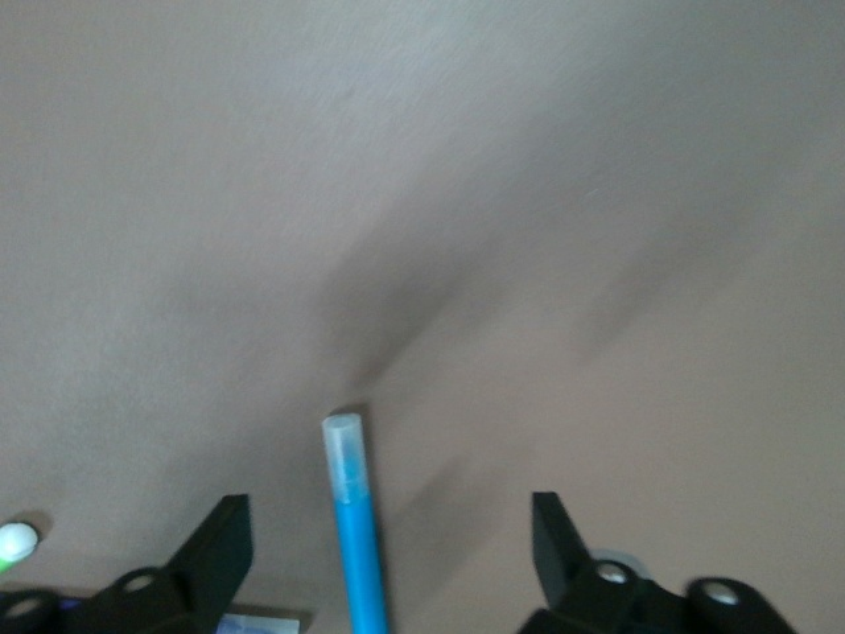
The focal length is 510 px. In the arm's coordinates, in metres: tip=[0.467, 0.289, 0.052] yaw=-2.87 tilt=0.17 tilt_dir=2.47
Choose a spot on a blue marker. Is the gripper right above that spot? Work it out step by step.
Blue marker: at (341, 429)
Going straight down, the gripper lands at: (385, 427)
Offset right in the image: about -0.018 m
Offset up in the image: about 0.004 m
Image right, in the arm's axes = (cos(yaw), sin(yaw)) = (cos(-2.87), sin(-2.87)) = (-0.963, -0.268)
Image up, in the arm's axes = (-sin(yaw), cos(yaw)) = (0.268, -0.963)
Move = offset right * image right + offset up * image up = -0.018 * (-0.963, -0.268) + 0.004 * (0.268, -0.963) = (0.018, 0.001) m
New position = tip + move = (0.467, 0.289) + (0.018, 0.001) = (0.485, 0.290) m
Distance to move = sqrt(0.018^2 + 0.001^2) = 0.018 m
Lined up (within 0.02 m)? 0.018 < 0.02, so yes
